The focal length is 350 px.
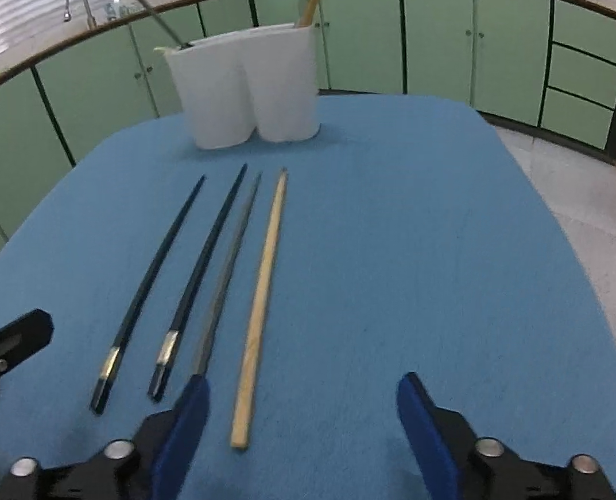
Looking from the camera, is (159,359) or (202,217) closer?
(159,359)

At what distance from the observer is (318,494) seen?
119 mm

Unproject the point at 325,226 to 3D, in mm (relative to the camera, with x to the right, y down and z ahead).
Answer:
(13, -17, 249)

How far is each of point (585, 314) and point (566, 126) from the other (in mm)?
1720

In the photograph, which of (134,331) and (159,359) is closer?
(159,359)

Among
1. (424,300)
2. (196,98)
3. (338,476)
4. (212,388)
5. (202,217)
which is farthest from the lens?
(196,98)

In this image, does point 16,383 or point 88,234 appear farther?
point 88,234

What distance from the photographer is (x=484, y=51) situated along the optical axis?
1.340 meters

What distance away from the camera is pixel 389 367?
161 mm

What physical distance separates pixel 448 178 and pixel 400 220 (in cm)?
7.9

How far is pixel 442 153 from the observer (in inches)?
12.52

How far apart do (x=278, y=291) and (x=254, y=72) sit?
0.756 feet

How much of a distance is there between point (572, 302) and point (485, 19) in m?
1.674

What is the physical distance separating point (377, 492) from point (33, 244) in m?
0.397

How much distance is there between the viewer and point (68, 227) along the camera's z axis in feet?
1.025

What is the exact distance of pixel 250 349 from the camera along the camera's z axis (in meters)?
0.173

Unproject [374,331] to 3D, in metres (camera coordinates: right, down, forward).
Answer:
(0.035, 0.042, 0.178)

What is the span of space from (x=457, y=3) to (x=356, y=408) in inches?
70.95

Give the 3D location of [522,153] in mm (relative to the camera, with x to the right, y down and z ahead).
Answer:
(954, -456, 1332)

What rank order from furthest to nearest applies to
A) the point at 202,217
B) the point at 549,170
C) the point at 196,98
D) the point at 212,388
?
the point at 549,170 > the point at 196,98 > the point at 202,217 > the point at 212,388

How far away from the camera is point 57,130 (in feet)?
3.752

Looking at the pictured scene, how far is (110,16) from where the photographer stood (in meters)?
1.504

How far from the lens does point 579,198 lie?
3.510 feet
